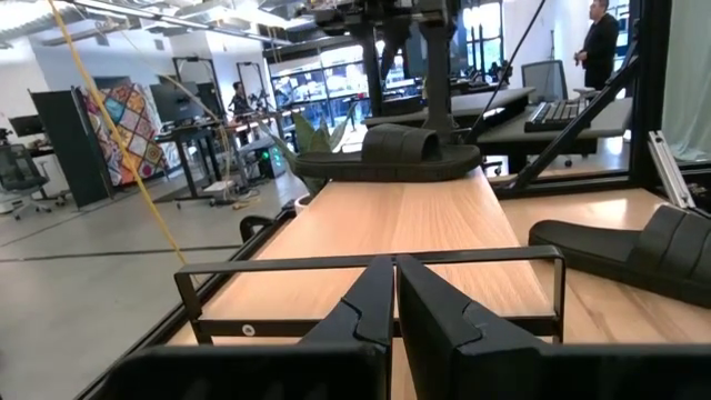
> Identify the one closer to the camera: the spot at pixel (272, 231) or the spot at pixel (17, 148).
the spot at pixel (272, 231)
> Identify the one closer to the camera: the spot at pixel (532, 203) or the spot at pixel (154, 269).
the spot at pixel (532, 203)
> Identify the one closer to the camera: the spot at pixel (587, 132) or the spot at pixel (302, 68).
the spot at pixel (587, 132)
